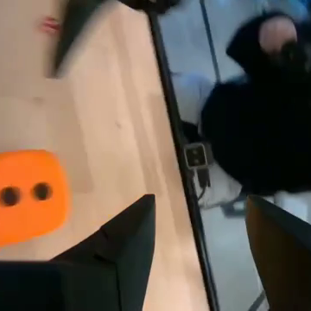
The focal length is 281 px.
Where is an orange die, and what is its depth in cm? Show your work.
Location: (15, 207)
Opposite edges: (12, 152), (23, 241)
Size in the image = √((23 − 12)² + (241 − 152)²) = 90 px
Real size ≈ 8.2 cm
Distance from the camera = focal length × real size / size in the image = 281 × 8.2 / 90 = 25.6 cm
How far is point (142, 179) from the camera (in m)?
0.446
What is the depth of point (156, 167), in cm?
47.2
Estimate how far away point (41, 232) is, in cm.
26.2
